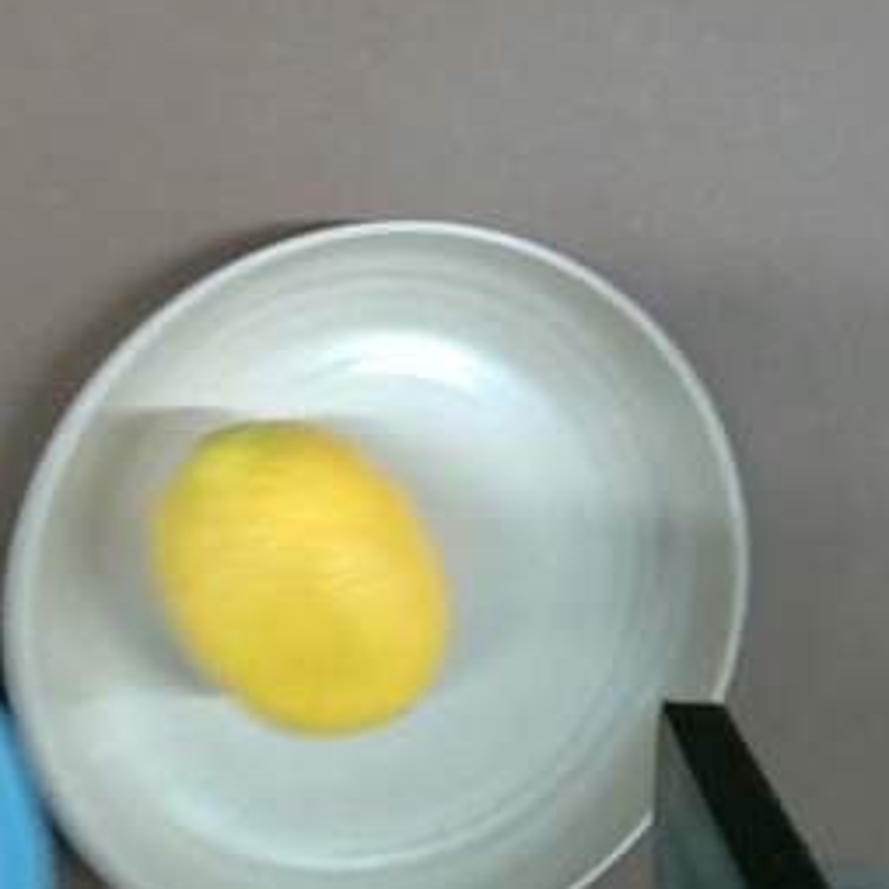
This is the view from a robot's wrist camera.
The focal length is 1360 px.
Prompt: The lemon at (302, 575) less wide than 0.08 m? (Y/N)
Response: Y.

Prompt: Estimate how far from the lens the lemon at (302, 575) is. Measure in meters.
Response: Maybe 0.305 m.

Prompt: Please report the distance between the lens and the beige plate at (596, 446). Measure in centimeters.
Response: Looks like 37.2 cm.

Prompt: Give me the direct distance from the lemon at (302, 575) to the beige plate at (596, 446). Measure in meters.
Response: About 0.105 m apart.

